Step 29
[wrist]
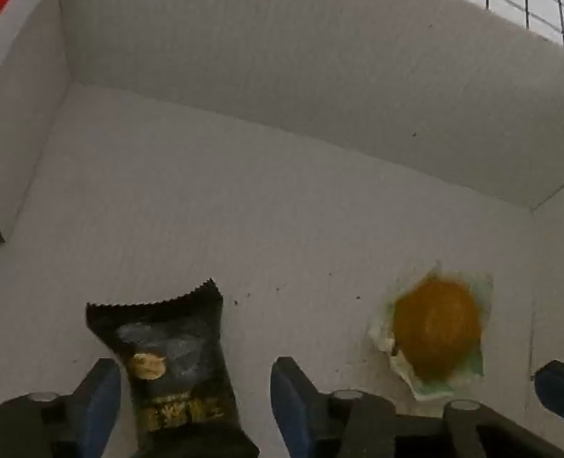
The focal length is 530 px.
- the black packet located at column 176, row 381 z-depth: 18.1 centimetres
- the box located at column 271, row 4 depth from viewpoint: 20.8 centimetres
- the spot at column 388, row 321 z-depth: 23.7 centimetres
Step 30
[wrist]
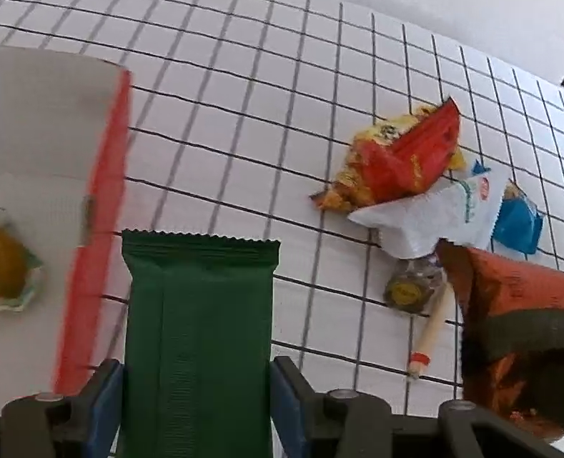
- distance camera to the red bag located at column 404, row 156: 34.1 centimetres
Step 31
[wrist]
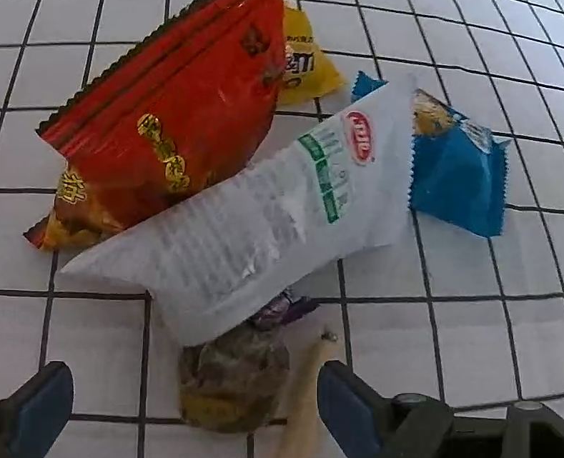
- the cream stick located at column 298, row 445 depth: 17.3 centimetres
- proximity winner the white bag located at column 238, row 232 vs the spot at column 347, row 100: The white bag located at column 238, row 232
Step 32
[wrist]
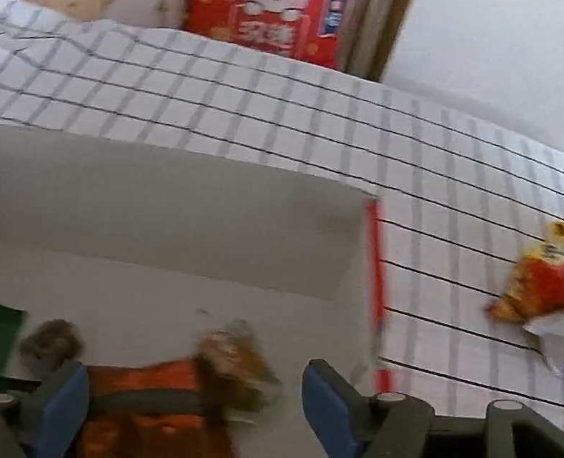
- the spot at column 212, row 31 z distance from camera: 105.3 centimetres
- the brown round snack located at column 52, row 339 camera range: 30.0 centimetres
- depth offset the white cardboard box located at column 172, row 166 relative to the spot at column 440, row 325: -8.6 centimetres
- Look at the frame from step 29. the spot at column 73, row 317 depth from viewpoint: 21.2 centimetres
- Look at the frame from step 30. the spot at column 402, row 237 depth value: 35.0 centimetres
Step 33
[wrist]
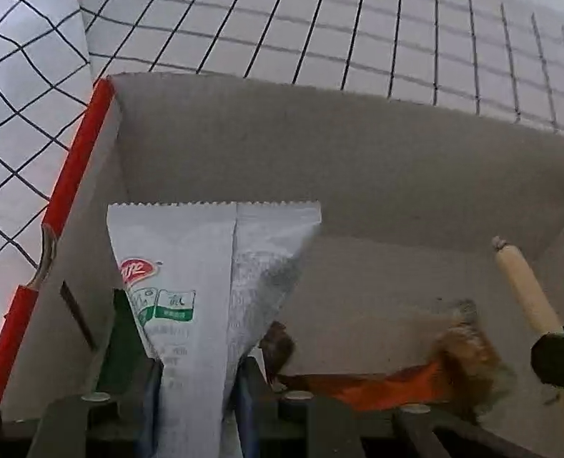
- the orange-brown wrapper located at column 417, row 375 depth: 24.0 centimetres
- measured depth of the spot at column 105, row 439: 8.6 centimetres
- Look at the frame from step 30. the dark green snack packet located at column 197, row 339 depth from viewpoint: 15.1 centimetres
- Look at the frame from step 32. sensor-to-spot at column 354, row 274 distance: 33.9 centimetres
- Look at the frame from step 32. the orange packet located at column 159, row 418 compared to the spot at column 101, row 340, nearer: The orange packet located at column 159, row 418
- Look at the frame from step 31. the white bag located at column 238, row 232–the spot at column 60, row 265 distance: 8.3 centimetres
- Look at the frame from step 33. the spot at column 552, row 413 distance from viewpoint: 27.5 centimetres
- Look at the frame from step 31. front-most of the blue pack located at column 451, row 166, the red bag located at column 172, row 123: The red bag
